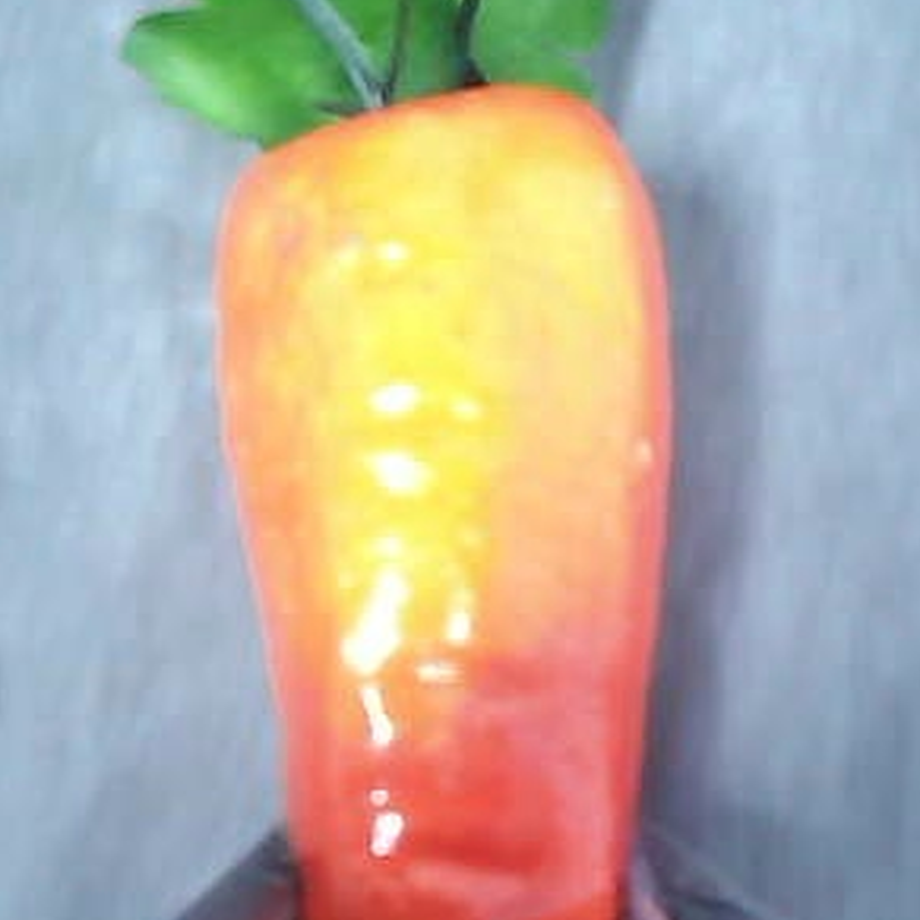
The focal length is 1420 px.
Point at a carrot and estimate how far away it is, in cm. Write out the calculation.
Pixel: (444, 270)
Edges: (284, 706), (644, 694)
Apparent span = √((644 − 284)² + (706 − 694)²) = 360 px
Actual span ≈ 2.9 cm
Distance from the camera = focal length × actual span / apparent span = 1420 × 2.9 / 360 = 11.4 cm
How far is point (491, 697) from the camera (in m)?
0.11
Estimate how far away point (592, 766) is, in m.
0.11
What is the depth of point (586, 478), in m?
0.11
